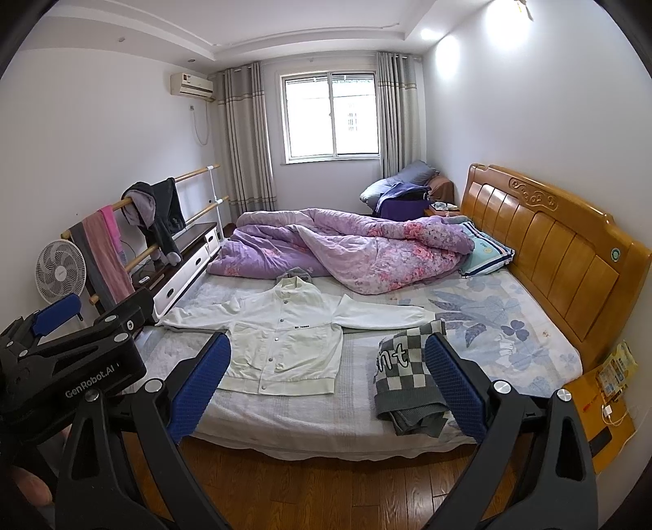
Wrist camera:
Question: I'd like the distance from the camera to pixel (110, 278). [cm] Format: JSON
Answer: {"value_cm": 121.8}

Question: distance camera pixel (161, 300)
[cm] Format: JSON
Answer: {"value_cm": 174.0}

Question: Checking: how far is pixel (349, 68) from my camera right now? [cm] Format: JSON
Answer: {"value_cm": 269.9}

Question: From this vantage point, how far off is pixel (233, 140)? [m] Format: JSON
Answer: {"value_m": 3.071}

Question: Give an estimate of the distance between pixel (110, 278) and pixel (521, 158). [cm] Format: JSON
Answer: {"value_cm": 285.2}

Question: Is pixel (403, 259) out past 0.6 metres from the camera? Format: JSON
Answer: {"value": true}

